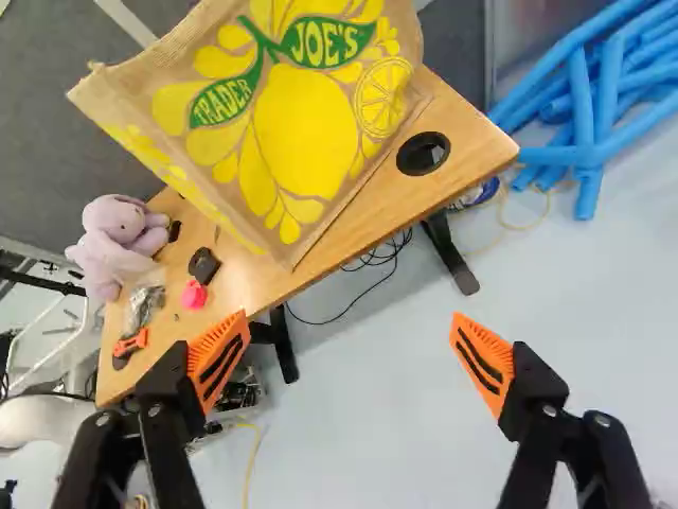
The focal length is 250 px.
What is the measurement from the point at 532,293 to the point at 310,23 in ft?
3.332

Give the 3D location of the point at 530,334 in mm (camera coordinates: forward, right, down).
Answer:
(872, 632, 242)

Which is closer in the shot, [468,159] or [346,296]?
[468,159]

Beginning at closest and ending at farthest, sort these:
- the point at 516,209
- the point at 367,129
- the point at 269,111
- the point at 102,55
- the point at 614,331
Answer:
the point at 269,111, the point at 367,129, the point at 102,55, the point at 614,331, the point at 516,209

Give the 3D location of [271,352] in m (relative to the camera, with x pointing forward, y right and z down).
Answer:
(1.286, -0.387, 0.445)

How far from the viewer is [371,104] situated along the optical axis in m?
0.413

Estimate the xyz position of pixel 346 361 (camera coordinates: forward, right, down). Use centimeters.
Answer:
(111.2, -0.5, 42.2)

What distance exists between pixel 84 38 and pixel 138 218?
0.403m

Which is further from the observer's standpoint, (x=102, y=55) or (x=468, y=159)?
(x=102, y=55)

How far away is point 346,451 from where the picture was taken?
98.2 centimetres

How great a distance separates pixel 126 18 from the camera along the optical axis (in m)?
0.519

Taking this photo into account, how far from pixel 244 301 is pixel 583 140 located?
46.27 inches

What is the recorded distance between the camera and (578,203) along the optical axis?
2.943 feet

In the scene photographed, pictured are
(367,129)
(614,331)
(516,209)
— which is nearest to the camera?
(367,129)

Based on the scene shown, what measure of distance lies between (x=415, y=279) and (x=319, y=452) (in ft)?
2.669

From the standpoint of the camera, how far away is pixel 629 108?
0.936m

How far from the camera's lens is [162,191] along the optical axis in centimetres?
83.9

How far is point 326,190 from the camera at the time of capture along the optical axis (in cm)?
44.3

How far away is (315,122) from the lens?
0.402 meters

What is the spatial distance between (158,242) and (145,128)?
20.79 inches

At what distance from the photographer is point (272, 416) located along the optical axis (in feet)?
3.803

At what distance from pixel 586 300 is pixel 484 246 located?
0.370 meters

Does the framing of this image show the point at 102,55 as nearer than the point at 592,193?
Yes
